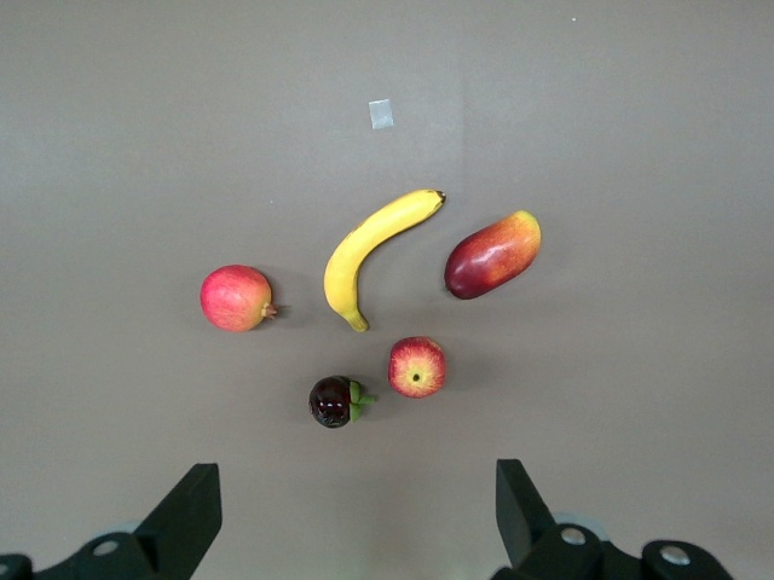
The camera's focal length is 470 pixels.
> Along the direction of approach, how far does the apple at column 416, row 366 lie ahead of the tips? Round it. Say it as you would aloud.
thirty-six centimetres
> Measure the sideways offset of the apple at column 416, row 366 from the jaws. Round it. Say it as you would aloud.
right four centimetres
